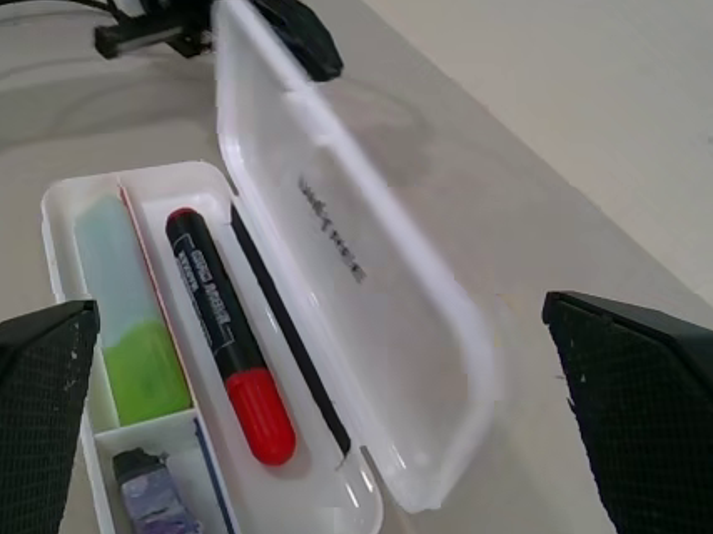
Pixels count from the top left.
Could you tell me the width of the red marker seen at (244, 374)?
About 0.6 inches
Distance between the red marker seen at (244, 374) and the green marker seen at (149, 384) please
About 1.3 inches
